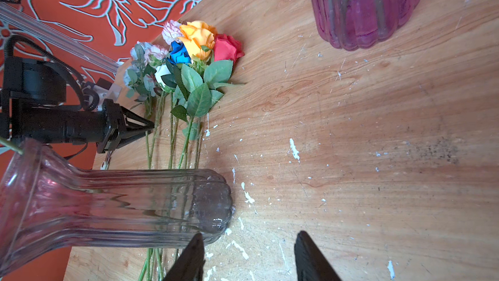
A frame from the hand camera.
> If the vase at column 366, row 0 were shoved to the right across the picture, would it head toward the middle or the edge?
the edge
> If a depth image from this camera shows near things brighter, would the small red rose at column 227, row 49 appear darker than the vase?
yes
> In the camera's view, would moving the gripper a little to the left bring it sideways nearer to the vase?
no
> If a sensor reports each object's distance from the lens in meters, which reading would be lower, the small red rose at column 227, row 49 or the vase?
the vase
